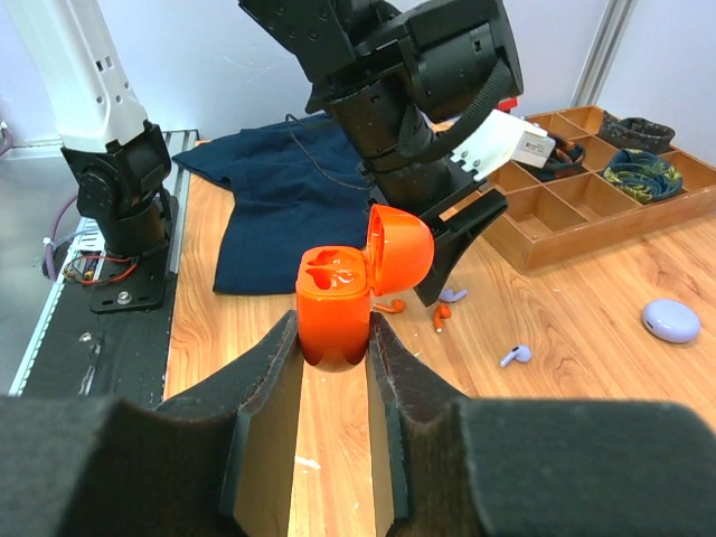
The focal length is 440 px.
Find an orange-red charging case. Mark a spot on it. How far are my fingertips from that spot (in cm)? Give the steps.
Where the fingertips would meet: at (335, 323), depth: about 14.9 cm
Orange-red charging case: at (339, 276), depth: about 12.1 cm
Ahead = object depth - fingertip depth = 12.1 - 14.9 = -2.8 cm
Right of the fingertips: about 0.2 cm
Down from the fingertips: about -1.6 cm
Total distance = sqrt(ahead^2 + right^2 + down^2) = sqrt((-2.8)^2 + 0.2^2 + (-1.6)^2) = 3.2 cm
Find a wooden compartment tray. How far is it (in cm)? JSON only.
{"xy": [587, 224], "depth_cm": 48.9}
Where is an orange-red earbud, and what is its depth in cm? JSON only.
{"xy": [396, 307], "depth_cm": 44.8}
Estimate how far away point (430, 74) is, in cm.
25.9
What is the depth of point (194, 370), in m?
0.393
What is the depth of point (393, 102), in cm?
28.3
